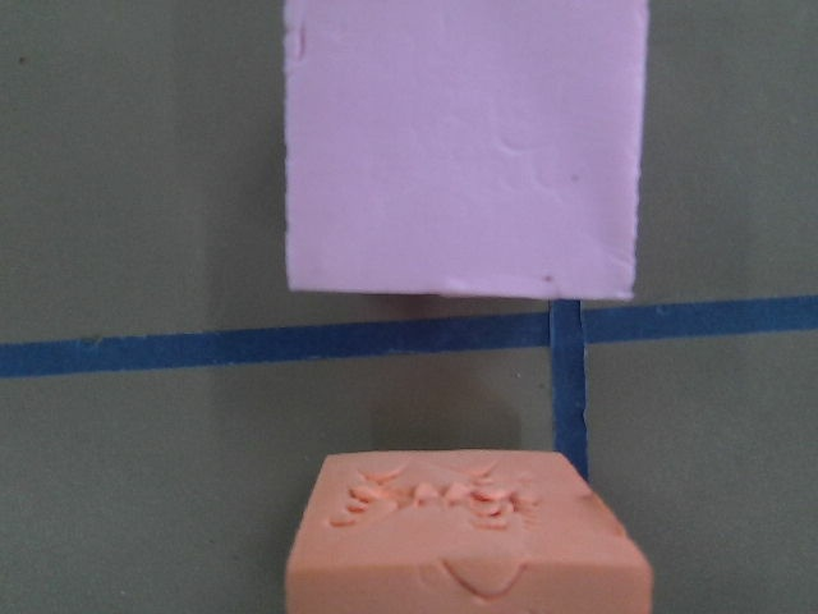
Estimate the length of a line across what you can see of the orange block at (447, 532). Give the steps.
Real size ≈ 6.3 cm
Endpoints: (298, 532), (626, 532)
Size in the image = 626 − 298 = 328 px
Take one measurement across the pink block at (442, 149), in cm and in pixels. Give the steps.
Real size ≈ 6.1 cm
Endpoints: (288, 149), (639, 149)
Size in the image = 639 − 288 = 351 px
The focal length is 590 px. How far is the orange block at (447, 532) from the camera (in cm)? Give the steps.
Depth = focal length × real size ÷ size in the image = 590 × 6.3 ÷ 328 = 11.3 cm
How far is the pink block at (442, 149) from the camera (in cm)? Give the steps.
Depth = focal length × real size ÷ size in the image = 590 × 6.1 ÷ 351 = 10.3 cm
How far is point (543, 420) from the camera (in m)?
0.170
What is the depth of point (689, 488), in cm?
17.3
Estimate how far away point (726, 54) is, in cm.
15.9
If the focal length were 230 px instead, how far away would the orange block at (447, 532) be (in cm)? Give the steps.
Depth = focal length × real size ÷ size in the image = 230 × 6.3 ÷ 328 = 4.4 cm
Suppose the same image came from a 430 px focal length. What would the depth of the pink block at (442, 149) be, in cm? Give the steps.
Depth = focal length × real size ÷ size in the image = 430 × 6.1 ÷ 351 = 7.5 cm
